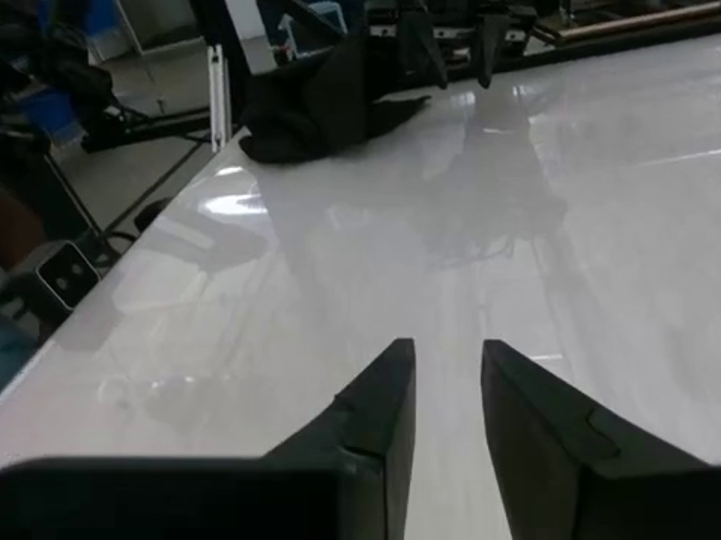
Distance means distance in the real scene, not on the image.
**what is distance between pixel (340, 297) and pixel (652, 117)
No need to be exact. Spell it out.**
Thirty-six centimetres.

**Quick one: how much further out is pixel (576, 318) than pixel (409, 368)? No need to be exact. Spell it out.**
Seventeen centimetres.

**Would you say pixel (340, 297) is behind pixel (530, 324), depth-wise, from the camera's view? Answer yes or no.**
Yes.

**In this image, which is closer: pixel (712, 347) or pixel (652, 117)?**
Pixel (712, 347).

**So how far is pixel (576, 318) from pixel (712, 347)? No need to be exact. Spell it out.**
Seven centimetres.

